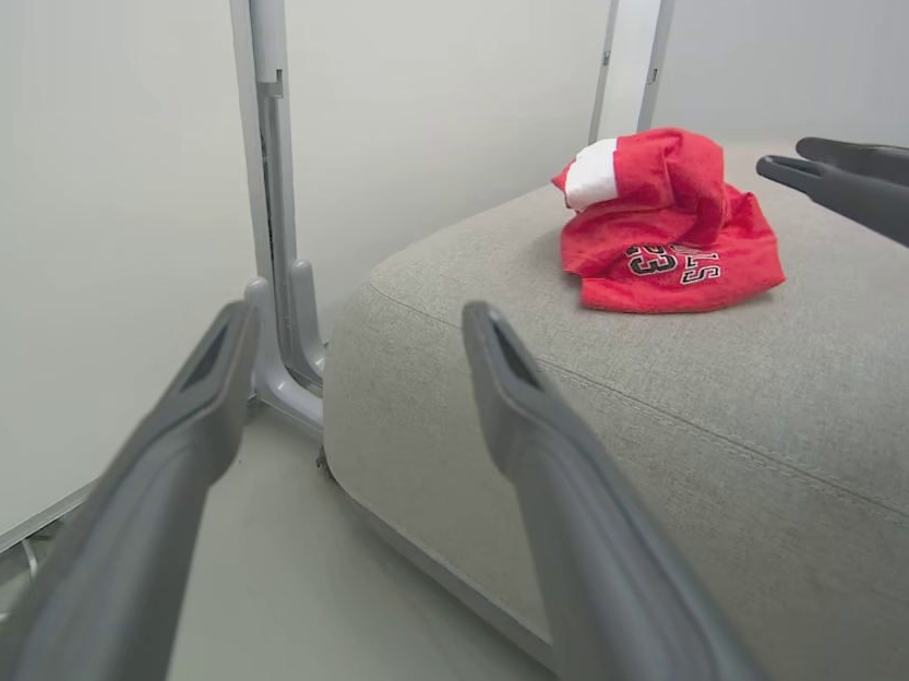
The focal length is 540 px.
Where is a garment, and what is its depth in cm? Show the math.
Location: (667, 233)
Edge pixels: (561, 243), (756, 205)
Span in the image = sqrt((756 - 561)^2 + (243 - 205)^2) = 199 px
Physical span ≈ 15.8 cm
Distance from the camera = focal length * physical span / span in the image = 540 * 15.8 / 199 = 42.9 cm
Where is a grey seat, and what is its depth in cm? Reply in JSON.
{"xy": [837, 429], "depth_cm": 29.0}
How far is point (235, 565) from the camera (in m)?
0.613
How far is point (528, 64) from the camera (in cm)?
113.0
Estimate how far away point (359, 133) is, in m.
0.807
